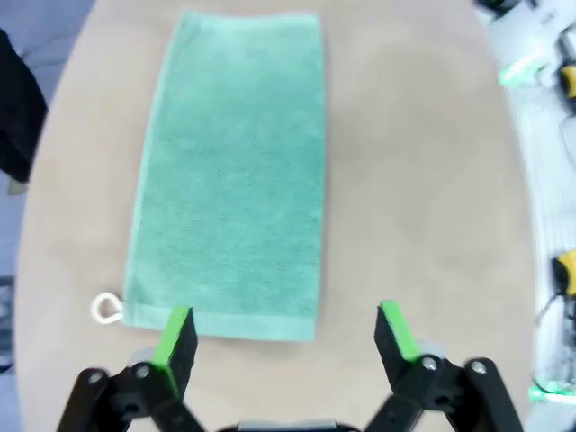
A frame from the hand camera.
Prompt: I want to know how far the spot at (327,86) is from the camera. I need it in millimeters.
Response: 331

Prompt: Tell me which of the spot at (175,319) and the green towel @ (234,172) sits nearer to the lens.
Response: spot at (175,319)

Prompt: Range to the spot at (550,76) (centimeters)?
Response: 54.9

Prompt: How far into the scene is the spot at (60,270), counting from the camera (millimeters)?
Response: 258

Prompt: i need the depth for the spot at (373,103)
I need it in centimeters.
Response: 33.2

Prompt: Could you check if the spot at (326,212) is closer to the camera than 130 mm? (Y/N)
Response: N

